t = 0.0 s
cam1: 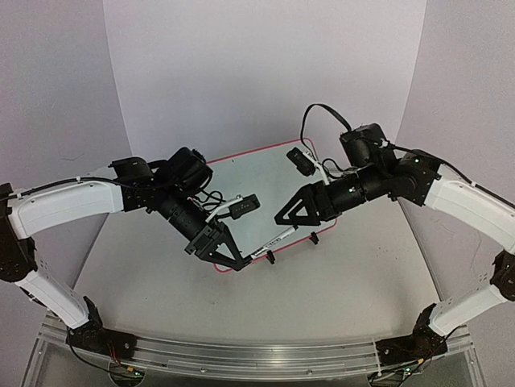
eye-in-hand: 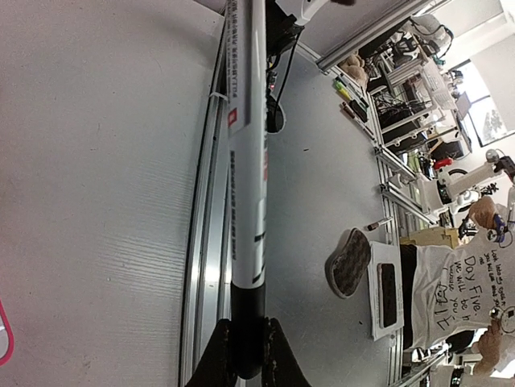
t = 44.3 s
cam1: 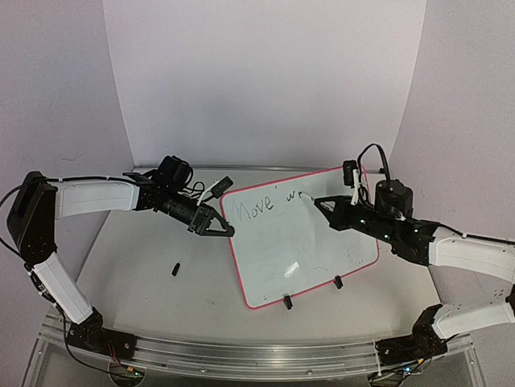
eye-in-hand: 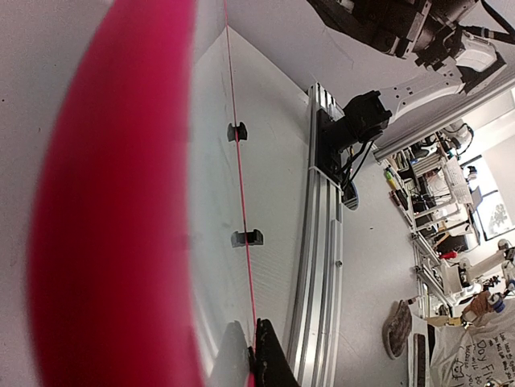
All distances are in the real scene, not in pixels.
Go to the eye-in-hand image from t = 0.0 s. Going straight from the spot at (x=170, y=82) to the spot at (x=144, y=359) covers 15.5 inches.
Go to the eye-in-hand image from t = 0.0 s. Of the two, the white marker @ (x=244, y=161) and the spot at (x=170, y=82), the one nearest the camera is the white marker @ (x=244, y=161).
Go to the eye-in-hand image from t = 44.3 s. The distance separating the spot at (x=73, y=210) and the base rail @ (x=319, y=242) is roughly 13.6 inches.
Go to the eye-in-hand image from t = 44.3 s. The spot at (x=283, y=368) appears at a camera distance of 2.4 inches.
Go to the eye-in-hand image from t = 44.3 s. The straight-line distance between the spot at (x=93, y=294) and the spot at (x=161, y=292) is 2.5 inches.
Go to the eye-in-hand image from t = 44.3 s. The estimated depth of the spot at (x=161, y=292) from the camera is 8.9 inches.
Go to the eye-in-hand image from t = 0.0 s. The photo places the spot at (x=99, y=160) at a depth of 11.8 inches.
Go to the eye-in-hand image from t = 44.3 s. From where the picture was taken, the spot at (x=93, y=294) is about 7.5 inches away.
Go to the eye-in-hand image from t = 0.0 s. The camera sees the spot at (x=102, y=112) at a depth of 12.5 inches.
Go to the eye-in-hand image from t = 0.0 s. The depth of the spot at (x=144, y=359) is 10.2 inches.
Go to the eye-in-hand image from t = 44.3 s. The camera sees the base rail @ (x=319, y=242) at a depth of 16.5 inches.
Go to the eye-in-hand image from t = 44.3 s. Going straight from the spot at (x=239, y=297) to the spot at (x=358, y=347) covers 10.1 inches.
